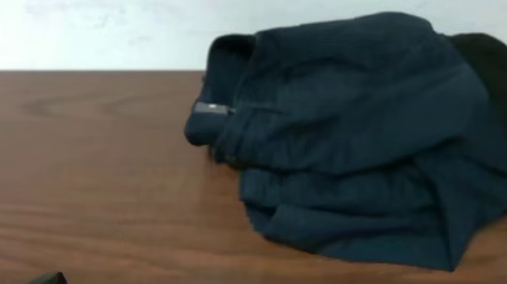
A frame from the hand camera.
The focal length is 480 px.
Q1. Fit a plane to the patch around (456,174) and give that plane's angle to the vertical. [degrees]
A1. 26

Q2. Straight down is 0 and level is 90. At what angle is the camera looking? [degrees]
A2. 59

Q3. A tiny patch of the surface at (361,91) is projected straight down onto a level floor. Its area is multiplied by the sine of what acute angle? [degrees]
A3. 81

